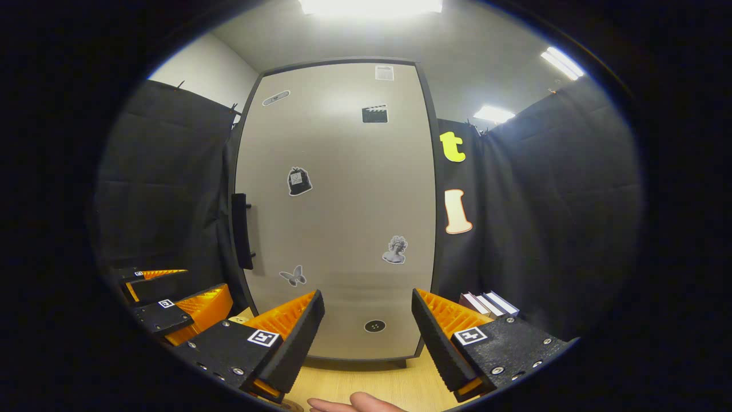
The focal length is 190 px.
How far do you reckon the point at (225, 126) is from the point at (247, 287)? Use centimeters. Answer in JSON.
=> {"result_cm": 120.3}
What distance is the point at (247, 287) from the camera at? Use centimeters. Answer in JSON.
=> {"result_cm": 28.2}
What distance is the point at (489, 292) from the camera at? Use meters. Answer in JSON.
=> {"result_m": 0.789}
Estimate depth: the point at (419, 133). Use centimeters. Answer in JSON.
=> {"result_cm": 27.1}
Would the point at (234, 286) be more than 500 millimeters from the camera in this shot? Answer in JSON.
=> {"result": true}
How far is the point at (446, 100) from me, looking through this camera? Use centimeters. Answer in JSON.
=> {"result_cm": 167.8}
